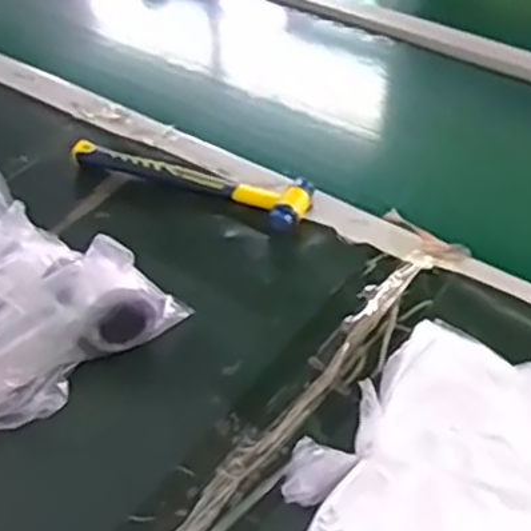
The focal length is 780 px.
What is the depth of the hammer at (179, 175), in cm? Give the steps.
Edge pixels: (73, 157), (311, 202)
True size parallel to the image plane ≈ 23.2 cm
Size in pixels = sqrt((311 - 73)^2 + (202 - 157)^2) = 242 px
Depth = focal length * true size / size in pixels = 780 * 23.2 / 242 = 74.8 cm
